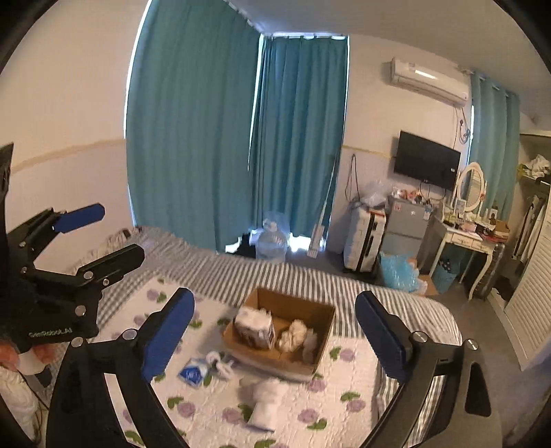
Say the depth of the spot at pixel <443, 179>. Maybe 1.50 m.
Looking at this photo, what's the depth of the blue-and-white packet at pixel <193, 372>? 0.37 m from the camera.
Looking at this photo, what's the depth of the grey striped cover at pixel <275, 275>? About 0.72 m.
Please give distance of the blue-and-white packet at pixel <193, 372> from the grey striped cover at pixel <275, 275>. ~0.42 m
how far is the suitcase at pixel <364, 237> from the brown cardboard box at pixel <323, 318> in real life Looks like 1.35 m.
Guess how far the suitcase at pixel <364, 237> is from the lens. The camera is 1.67 m from the suitcase at pixel <364, 237>.
Need depth of the spot at pixel <144, 106> from the camera. The camera is 0.78 m from the spot at pixel <144, 106>.
